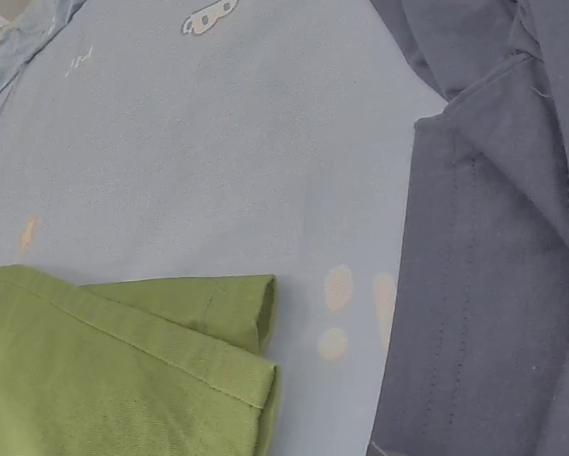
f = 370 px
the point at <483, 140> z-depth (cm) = 12
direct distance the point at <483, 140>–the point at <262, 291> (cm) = 9
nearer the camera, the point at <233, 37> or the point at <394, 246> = point at <394, 246>
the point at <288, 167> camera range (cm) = 16
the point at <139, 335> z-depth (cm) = 13
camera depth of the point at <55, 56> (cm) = 47
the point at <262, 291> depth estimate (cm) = 13
